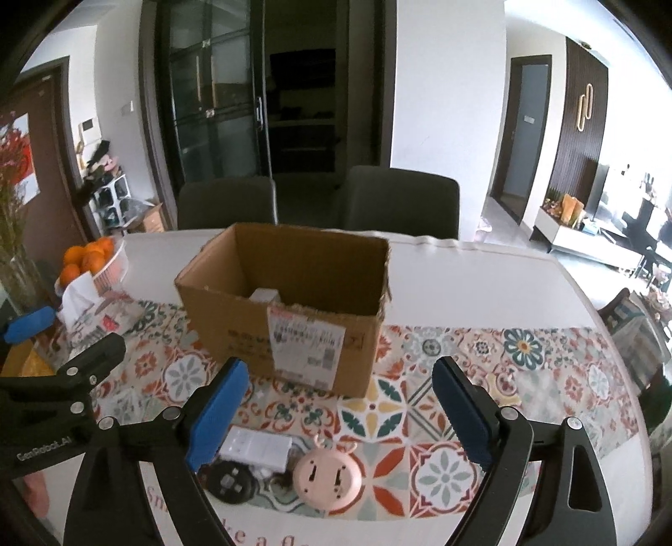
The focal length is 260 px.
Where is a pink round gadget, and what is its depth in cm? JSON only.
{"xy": [327, 476], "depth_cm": 21.3}
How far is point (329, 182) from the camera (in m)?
2.979
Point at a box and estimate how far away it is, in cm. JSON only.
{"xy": [330, 279], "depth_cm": 38.1}
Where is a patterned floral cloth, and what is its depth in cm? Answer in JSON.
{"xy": [411, 459], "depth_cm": 25.2}
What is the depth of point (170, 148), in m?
1.309
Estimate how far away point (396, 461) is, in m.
0.251
